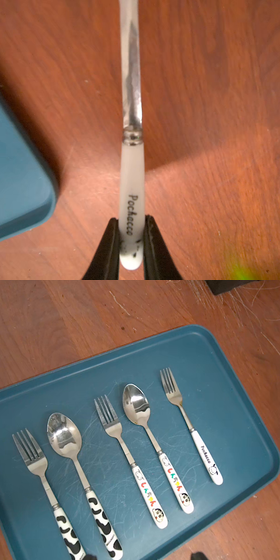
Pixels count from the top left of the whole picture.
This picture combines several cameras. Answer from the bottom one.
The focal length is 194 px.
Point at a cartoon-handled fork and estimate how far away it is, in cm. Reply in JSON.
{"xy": [130, 463], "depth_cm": 25.7}
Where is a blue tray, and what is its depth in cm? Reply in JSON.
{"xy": [232, 391], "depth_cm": 31.8}
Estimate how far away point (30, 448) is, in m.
0.24
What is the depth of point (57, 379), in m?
0.27
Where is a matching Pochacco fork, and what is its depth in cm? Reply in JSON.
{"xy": [198, 439], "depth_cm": 28.0}
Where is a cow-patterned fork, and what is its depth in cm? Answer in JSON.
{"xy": [40, 472], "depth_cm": 23.7}
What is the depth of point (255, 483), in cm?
29.1
